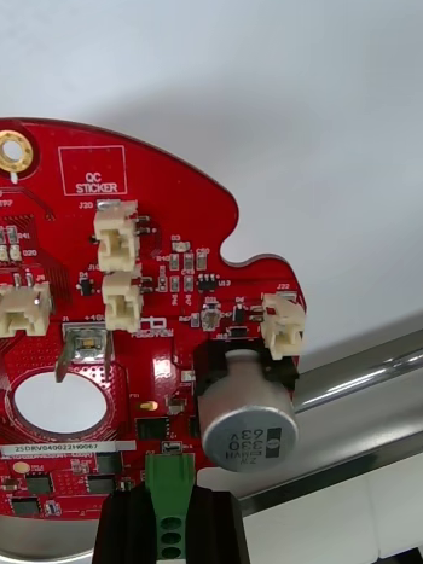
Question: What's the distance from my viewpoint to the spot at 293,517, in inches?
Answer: roughly 8.9 inches

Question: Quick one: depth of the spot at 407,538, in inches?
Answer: roughly 10.0 inches

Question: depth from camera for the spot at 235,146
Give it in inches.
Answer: roughly 5.3 inches

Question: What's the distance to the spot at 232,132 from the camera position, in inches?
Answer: roughly 5.2 inches

